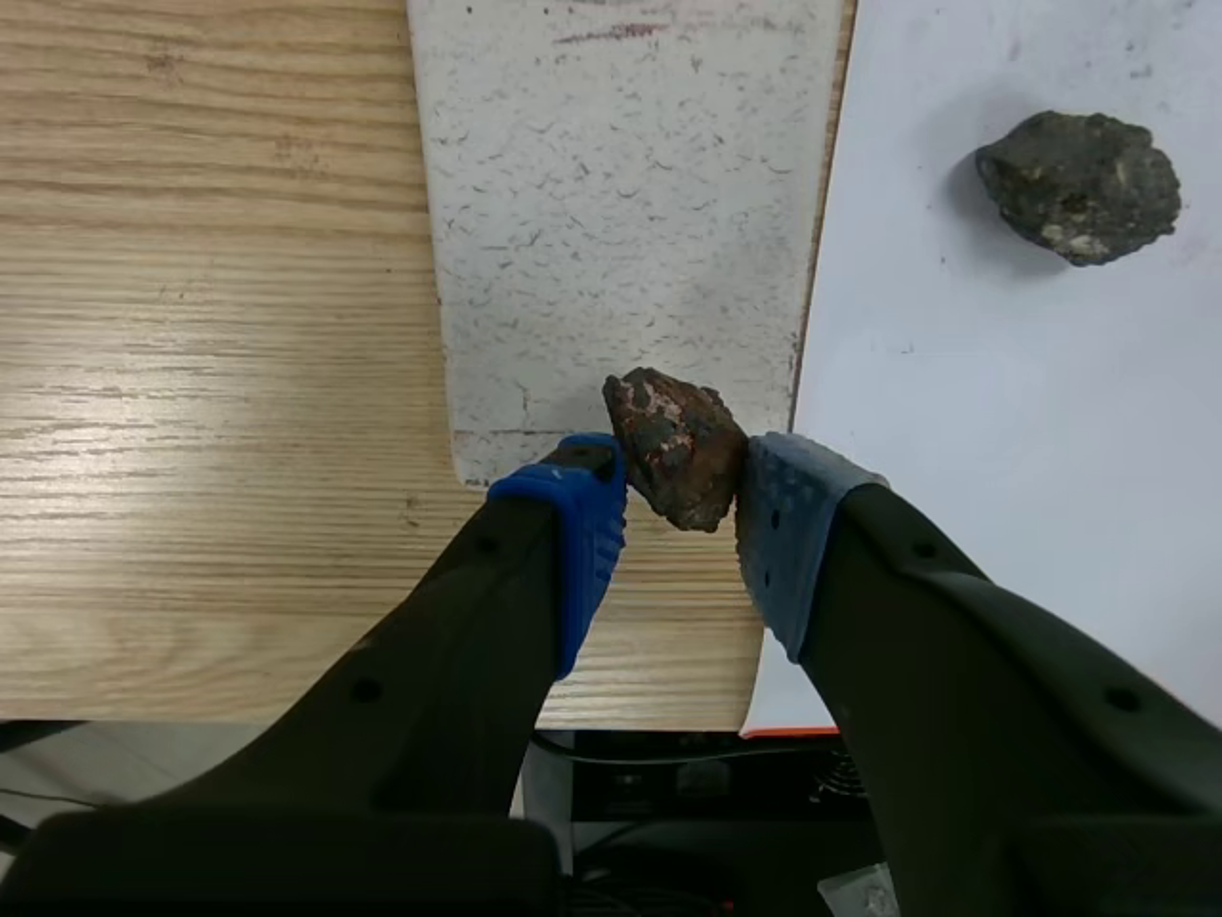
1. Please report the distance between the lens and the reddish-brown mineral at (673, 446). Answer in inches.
5 inches
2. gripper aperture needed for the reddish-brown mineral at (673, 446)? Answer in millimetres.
21 millimetres
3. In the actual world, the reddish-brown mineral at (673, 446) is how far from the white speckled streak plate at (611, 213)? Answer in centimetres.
4 centimetres
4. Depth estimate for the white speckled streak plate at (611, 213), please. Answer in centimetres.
12 centimetres
